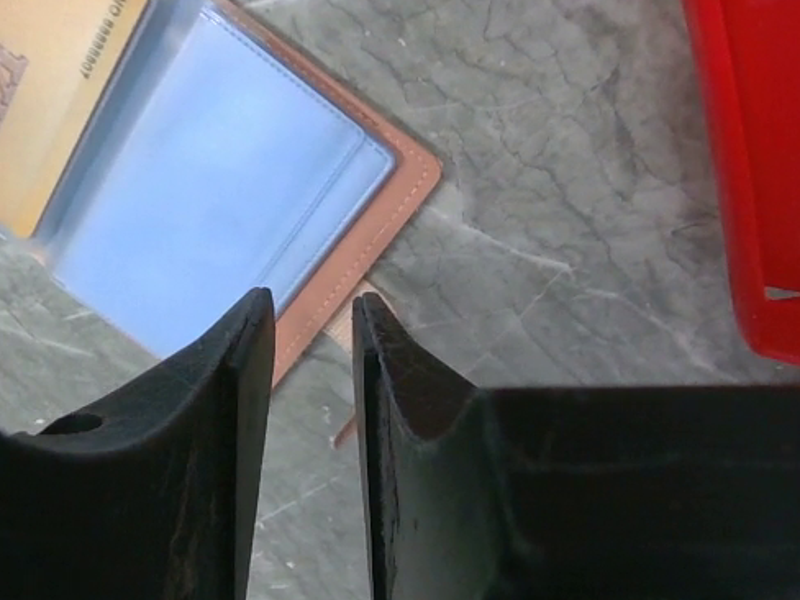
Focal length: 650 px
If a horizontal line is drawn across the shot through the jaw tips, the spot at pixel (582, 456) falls below it.
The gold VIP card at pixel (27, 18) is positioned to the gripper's left.
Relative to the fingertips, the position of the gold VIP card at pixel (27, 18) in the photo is higher.
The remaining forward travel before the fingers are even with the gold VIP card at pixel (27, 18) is 6.9 cm.
